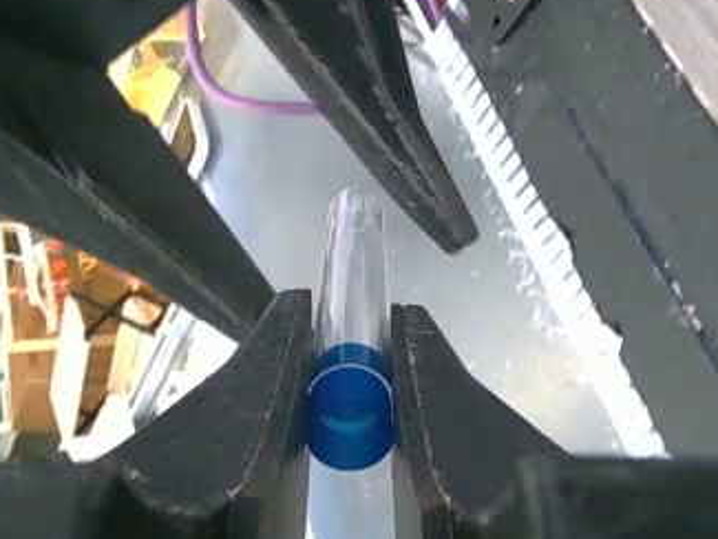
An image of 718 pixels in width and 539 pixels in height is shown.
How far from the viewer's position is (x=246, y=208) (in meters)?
0.788

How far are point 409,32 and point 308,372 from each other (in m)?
0.469

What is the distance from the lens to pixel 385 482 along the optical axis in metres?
0.604

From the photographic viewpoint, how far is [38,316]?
349.7 cm

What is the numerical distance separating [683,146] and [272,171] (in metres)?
0.421

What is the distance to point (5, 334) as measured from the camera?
11.723ft

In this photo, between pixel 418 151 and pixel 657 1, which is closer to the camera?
pixel 418 151

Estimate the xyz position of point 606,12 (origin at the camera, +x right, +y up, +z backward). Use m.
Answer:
(0.122, 0.127, -0.416)

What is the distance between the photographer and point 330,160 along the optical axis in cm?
65.2

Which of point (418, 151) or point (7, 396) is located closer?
point (418, 151)

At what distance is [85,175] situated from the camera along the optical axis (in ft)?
0.497

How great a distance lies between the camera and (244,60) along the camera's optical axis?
77.0 cm

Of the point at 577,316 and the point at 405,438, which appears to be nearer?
the point at 405,438

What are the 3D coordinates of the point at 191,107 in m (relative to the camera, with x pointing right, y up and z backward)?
(-0.169, 0.164, -0.864)

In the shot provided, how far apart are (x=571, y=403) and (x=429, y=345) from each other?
1.153 feet

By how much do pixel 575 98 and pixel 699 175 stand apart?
8.5 cm

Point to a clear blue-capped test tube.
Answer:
(350, 409)

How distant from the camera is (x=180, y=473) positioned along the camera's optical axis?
0.248 ft
